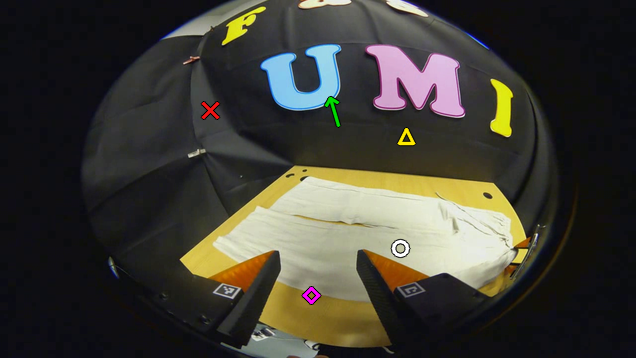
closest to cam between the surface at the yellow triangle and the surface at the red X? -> the surface at the yellow triangle
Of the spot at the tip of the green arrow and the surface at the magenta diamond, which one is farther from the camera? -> the spot at the tip of the green arrow
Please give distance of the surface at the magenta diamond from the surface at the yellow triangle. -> 628 millimeters
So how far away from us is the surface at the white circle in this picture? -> 324 millimeters
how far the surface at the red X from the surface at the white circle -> 1077 millimeters
